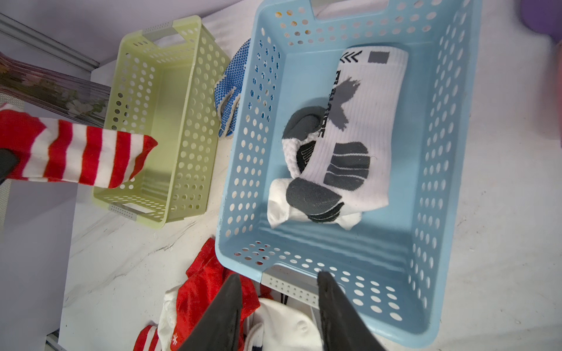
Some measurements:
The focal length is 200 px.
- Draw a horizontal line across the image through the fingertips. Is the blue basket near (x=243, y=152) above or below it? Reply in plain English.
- In the image, the blue basket near (x=243, y=152) is above the fingertips.
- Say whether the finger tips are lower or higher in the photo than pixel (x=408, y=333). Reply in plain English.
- The finger tips are higher in the photo.
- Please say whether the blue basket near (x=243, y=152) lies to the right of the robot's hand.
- No
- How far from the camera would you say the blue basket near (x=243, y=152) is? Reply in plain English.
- The camera is separated from the blue basket near (x=243, y=152) by 0.246 metres.
